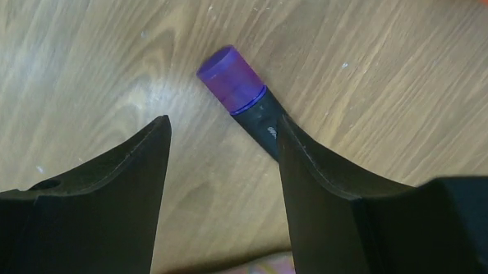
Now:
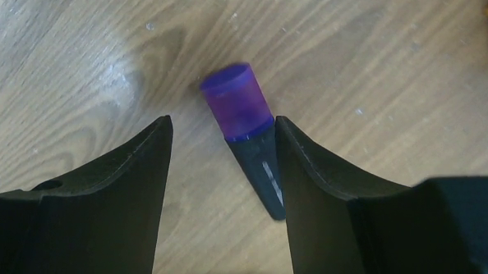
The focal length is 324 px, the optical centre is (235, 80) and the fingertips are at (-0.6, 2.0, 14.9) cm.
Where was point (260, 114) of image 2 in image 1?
[254, 87]
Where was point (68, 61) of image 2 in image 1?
[87, 78]
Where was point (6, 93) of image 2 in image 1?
[47, 116]
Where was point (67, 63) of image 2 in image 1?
[87, 81]
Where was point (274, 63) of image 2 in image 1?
[256, 40]
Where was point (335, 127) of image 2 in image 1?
[327, 85]
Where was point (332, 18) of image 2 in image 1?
out of view
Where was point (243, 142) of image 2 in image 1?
[245, 112]
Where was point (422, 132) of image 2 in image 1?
[412, 71]
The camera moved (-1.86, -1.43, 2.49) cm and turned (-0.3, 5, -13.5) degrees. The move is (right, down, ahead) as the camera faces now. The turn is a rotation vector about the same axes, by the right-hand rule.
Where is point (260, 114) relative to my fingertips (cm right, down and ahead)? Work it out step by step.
Same point in image 1: (254, 87)
Lens distortion: small
Corrected for the turn = (254, 87) rotated by (0.3, -5, 13.5) degrees = (224, 86)
Disparity in x = 224 - 260 = -36 px
Pixels from centre = 224 - 235 = -11 px
Depth = (focal length * move right - pixels from centre * move ahead) / disparity = (324 * (-1.86) - (-11) * 2.49) / (-36) = (-602.64 - (-27.39)) / (-36) = -575.25 / (-36) = 16.0 cm
Right of the camera = (x - centre x) * depth / focal length = (260 - 235) * 16.0 / 324 = 1.2 cm
Down from the camera = (y - centre y) * depth / focal length = (114 - 80) * 16.0 / 324 = 1.7 cm
Offset = (right, down, depth) - fingertips = (1.2, 1.7, 16.0) - (-0.6, 2.0, 14.9) = (1.8, -0.3, 1.1) cm
Would the fingertips close on that exact spot? maybe
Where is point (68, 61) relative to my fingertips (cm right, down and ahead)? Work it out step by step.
Same point in image 1: (87, 78)
Lens distortion: small
Corrected for the turn = (87, 78) rotated by (0.3, -5, 13.5) degrees = (57, 37)
Disparity in y = 37 - 61 = -24 px
Pixels from centre = 37 - 80 = -43 px
Depth = (focal length * move down - pixels from centre * move ahead) / disparity = (324 * (-1.43) - (-43) * 2.49) / (-24) = (-463.32 - (-107.07)) / (-24) = -356.25 / (-24) = 14.8 cm
Right of the camera = (x - centre x) * depth / focal length = (68 - 235) * 14.8 / 324 = -7.6 cm
Down from the camera = (y - centre y) * depth / focal length = (61 - 80) * 14.8 / 324 = -0.9 cm
Offset = (right, down, depth) - fingertips = (-7.6, -0.9, 14.8) - (-0.6, 2.0, 14.9) = (-7.0, -2.9, -0.1) cm
Would the fingertips close on that exact spot? no
